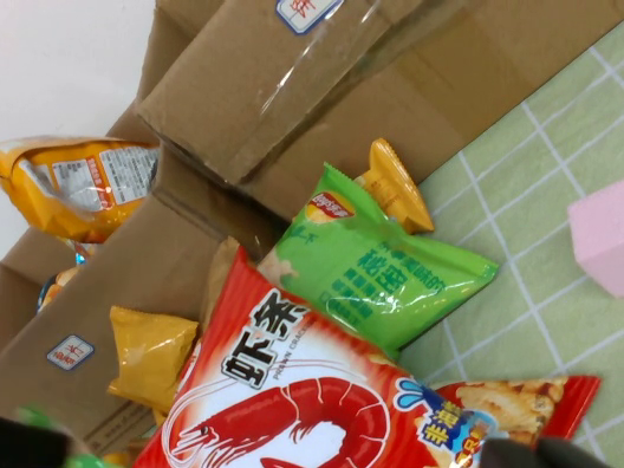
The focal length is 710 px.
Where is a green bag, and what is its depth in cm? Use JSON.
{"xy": [385, 283], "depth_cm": 41.3}
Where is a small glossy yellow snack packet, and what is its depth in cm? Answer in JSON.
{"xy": [385, 182], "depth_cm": 47.6}
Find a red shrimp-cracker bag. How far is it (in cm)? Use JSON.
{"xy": [297, 430], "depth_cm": 33.7}
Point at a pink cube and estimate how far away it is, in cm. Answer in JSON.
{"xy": [596, 215], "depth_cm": 33.8}
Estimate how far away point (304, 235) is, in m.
0.45
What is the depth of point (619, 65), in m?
0.43
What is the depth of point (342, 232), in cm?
43.7
